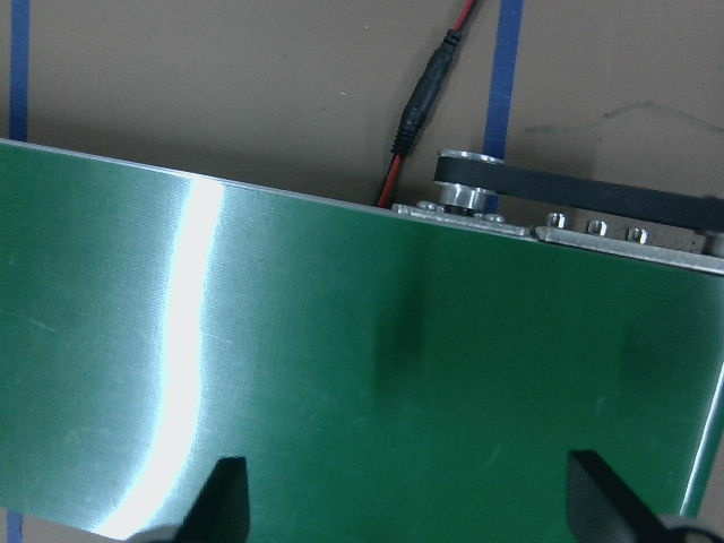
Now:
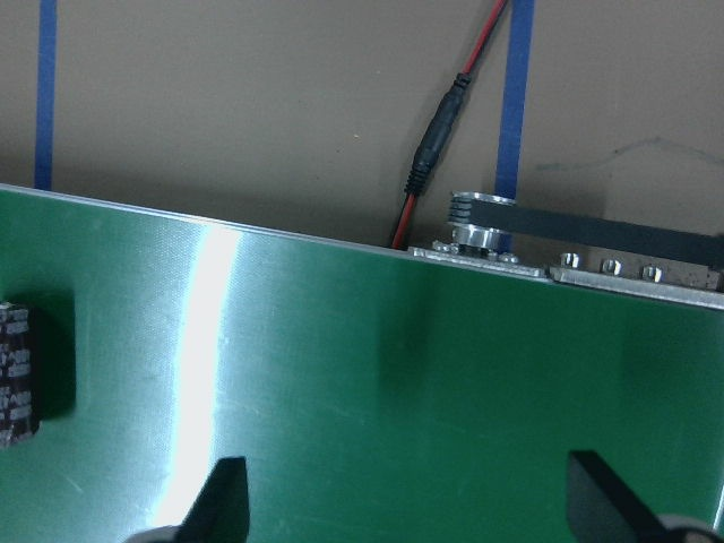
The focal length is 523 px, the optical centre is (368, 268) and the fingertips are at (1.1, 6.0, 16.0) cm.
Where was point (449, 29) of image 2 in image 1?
out of view
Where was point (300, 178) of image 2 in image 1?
[286, 136]
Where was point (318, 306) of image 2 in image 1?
[307, 270]
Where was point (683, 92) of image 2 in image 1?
[676, 55]
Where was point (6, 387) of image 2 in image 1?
out of view
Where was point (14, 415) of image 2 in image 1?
out of view
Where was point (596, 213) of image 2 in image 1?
[585, 176]
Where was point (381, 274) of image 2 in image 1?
[369, 233]
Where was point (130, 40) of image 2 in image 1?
out of view
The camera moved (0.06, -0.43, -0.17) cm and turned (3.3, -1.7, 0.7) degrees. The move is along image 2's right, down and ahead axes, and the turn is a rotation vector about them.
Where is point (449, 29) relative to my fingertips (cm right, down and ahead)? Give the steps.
Match in image 1: out of view, so can't triangulate
Depth by eye ≈ 24.6 cm
Right of the camera = (x - centre x) * depth / focal length = (449 - 368) * 24.6 / 523 = 3.8 cm
Down from the camera = (y - centre y) * depth / focal length = (29 - 268) * 24.6 / 523 = -11.2 cm
From the fingertips = (right, down, depth) - fingertips = (3.8, -11.2, 24.6) - (1.1, 6.0, 16.0) = (2.7, -17.2, 8.6) cm
Would the fingertips close on that exact spot? no
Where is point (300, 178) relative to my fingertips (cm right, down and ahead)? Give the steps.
Match in image 1: (286, 136)
Lens distortion: small
Corrected for the turn = (286, 136) rotated by (-3.3, 1.7, -0.7) degrees = (301, 169)
Parallax in y = 169 - 178 = -9 px, too small to triangulate
Depth by eye ≈ 26.1 cm
Right of the camera = (x - centre x) * depth / focal length = (300 - 368) * 26.1 / 523 = -3.4 cm
Down from the camera = (y - centre y) * depth / focal length = (178 - 268) * 26.1 / 523 = -4.5 cm
From the fingertips = (right, down, depth) - fingertips = (-3.4, -4.5, 26.1) - (1.1, 6.0, 16.0) = (-4.5, -10.5, 10.1) cm
Would the fingertips close on that exact spot? no
